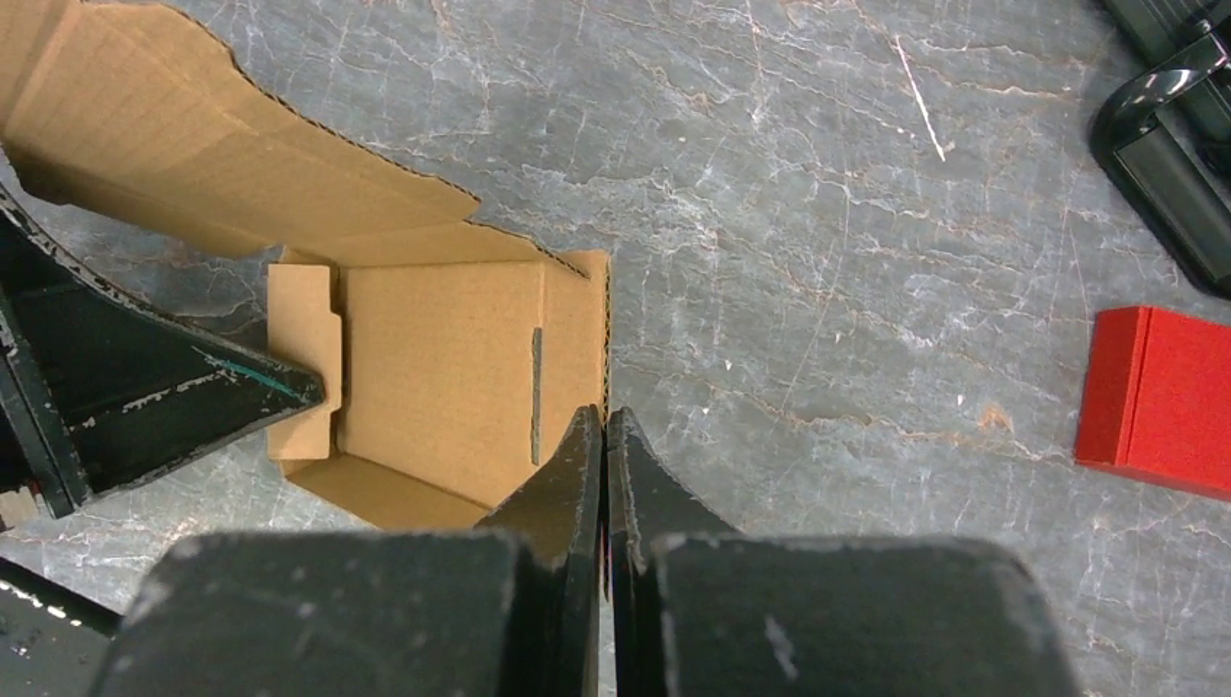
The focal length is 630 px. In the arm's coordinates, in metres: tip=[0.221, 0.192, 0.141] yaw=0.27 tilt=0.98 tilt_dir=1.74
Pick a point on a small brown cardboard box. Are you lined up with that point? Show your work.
Small brown cardboard box: at (446, 320)
Going straight down, the gripper lands at: (564, 413)
Offset right in the image ≈ -0.044 m
Offset up in the image ≈ 0.031 m
Image right, in the arm's axes = (cos(yaw), sin(yaw)) = (cos(0.27), sin(0.27)) = (0.964, 0.267)
Image up, in the arm's axes = (-sin(yaw), cos(yaw)) = (-0.267, 0.964)
Move = offset right × image right + offset up × image up = -0.044 × (0.964, 0.267) + 0.031 × (-0.267, 0.964) = (-0.051, 0.018) m
New position = tip + move = (0.221, 0.192) + (-0.051, 0.018) = (0.170, 0.210) m
Length of the move = √((-0.051)² + 0.018²) = 0.054 m
Lined up (within 0.02 m)? 0.054 ≥ 0.02, so no
